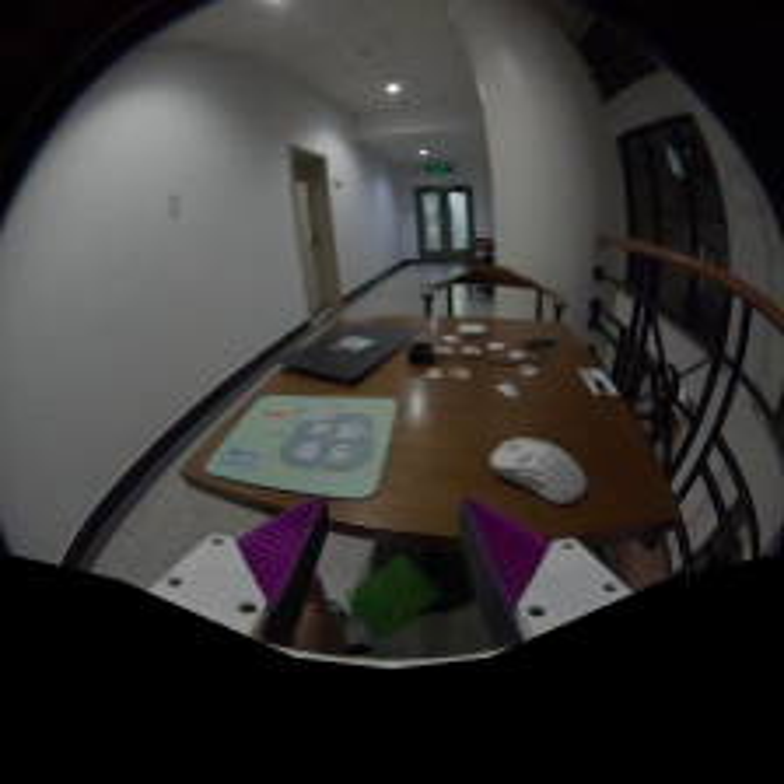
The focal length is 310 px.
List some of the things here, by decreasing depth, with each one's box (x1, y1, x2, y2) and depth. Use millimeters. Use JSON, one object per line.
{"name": "wooden chair", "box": [420, 266, 567, 322], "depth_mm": 1426}
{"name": "green plastic object", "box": [346, 556, 441, 640], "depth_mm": 816}
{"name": "black laptop", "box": [280, 322, 420, 385], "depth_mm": 667}
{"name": "small black box", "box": [410, 343, 434, 364], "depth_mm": 615}
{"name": "green mouse pad", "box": [206, 396, 399, 500], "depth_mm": 418}
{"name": "white computer mouse", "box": [490, 438, 588, 504], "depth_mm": 296}

